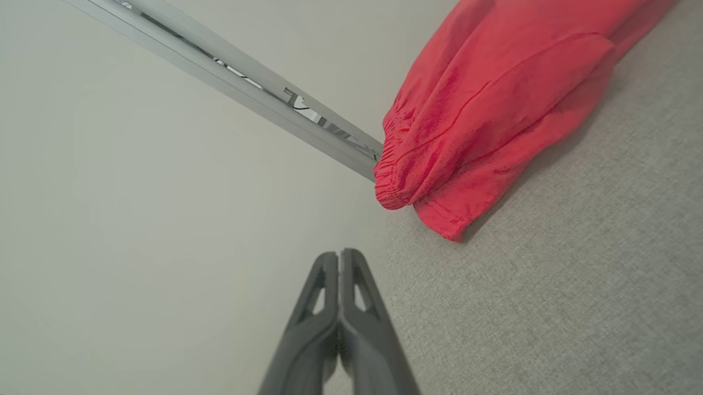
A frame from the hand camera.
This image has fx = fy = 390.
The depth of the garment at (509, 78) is 0.227m.
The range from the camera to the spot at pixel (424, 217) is 0.283m.
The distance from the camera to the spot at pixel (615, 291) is 0.167m.
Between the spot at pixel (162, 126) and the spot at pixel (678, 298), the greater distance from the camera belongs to the spot at pixel (162, 126).
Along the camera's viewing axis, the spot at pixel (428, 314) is 0.258m out.
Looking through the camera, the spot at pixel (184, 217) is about 0.730m away.
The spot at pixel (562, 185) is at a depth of 0.222m.
